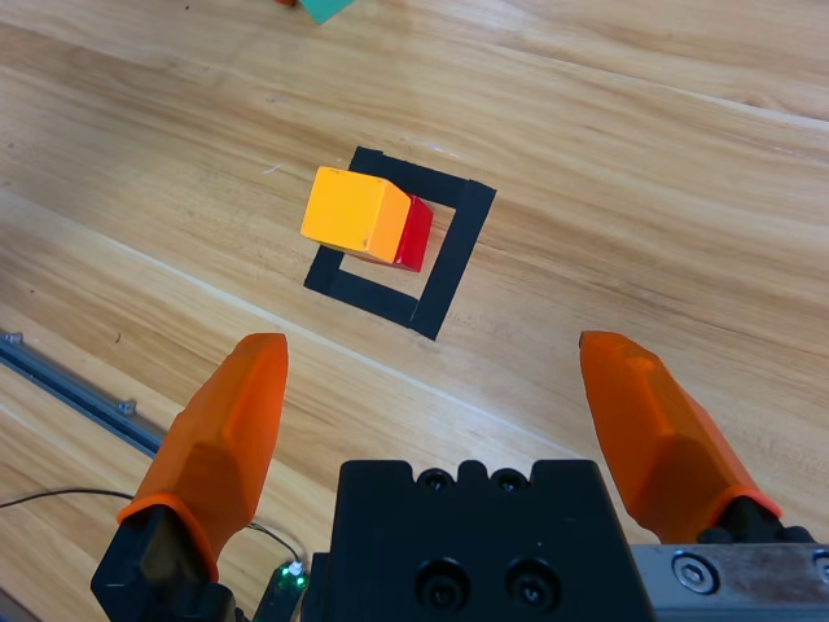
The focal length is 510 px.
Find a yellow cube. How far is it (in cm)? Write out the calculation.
Pixel: (355, 214)
Endpoints: (308, 200), (403, 226)
Size in the image = √((403 - 308)² + (226 - 200)²) = 98 px
Actual size ≈ 5.2 cm
Distance from the camera = focal length · actual size / size in the image = 510 · 5.2 / 98 = 27.1 cm
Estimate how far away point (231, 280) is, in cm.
36.9
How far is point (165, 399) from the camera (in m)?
0.380
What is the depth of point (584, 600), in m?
0.062
